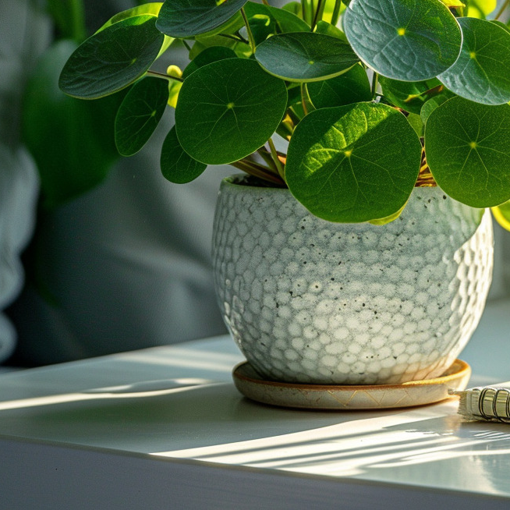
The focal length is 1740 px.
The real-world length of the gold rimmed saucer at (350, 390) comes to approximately 12.3 centimetres.
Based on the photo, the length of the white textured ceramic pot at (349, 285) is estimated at 14.4 centimetres.
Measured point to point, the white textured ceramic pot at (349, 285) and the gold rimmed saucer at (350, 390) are 6.4 centimetres apart.
